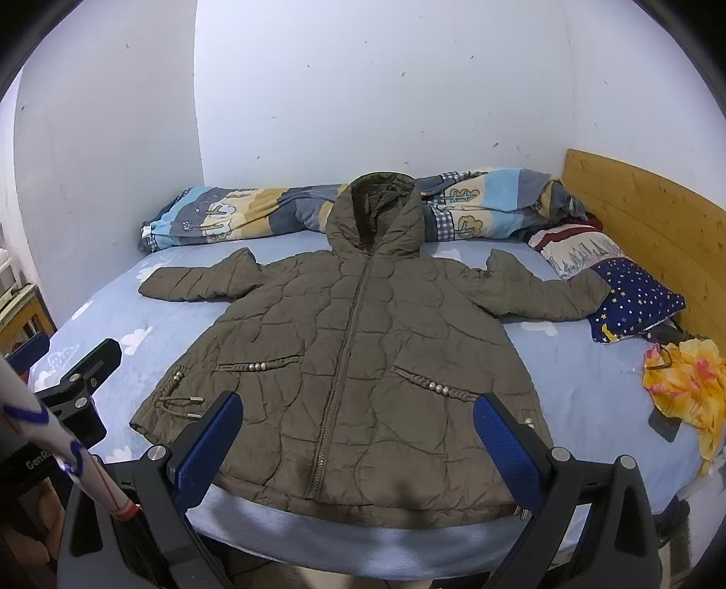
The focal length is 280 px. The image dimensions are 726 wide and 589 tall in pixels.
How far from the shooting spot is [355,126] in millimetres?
1073

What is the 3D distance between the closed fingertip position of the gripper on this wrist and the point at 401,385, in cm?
23.4

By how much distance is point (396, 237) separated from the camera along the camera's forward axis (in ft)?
2.24

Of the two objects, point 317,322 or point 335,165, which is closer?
point 317,322

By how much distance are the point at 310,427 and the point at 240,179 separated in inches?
54.95

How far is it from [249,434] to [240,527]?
0.384 feet

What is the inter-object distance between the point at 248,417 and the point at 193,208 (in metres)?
0.98

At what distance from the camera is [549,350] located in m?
0.42

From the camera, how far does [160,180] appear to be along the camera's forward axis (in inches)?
36.75

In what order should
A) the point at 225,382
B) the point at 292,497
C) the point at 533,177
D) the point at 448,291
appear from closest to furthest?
1. the point at 292,497
2. the point at 225,382
3. the point at 448,291
4. the point at 533,177

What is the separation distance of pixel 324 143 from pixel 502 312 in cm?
112.0

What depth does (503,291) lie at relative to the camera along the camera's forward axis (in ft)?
1.59

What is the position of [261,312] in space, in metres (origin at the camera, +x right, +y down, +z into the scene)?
(-0.177, -0.002, 0.487)

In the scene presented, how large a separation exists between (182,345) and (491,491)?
1.788ft

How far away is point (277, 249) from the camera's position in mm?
826

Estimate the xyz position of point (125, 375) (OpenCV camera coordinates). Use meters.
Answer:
(-0.451, 0.120, 0.388)

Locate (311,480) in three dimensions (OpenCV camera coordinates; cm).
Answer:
(-5.0, 17.4, 25.2)

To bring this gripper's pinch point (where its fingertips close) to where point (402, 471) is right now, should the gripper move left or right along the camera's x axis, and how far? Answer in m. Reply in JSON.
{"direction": "right", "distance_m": 0.043}

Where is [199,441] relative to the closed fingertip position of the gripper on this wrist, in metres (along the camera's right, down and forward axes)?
(-0.054, 0.006, -0.054)

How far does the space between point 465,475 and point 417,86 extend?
137.1 centimetres

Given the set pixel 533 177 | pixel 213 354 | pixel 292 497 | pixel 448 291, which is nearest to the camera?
pixel 292 497

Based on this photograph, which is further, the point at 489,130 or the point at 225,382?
the point at 489,130

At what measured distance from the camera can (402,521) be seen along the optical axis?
0.23 meters

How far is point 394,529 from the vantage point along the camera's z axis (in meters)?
0.23

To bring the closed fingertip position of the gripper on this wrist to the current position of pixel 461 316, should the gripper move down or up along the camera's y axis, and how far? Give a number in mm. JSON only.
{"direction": "up", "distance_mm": 31}

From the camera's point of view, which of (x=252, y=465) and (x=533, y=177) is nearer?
(x=252, y=465)

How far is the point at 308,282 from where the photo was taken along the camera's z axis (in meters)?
0.58
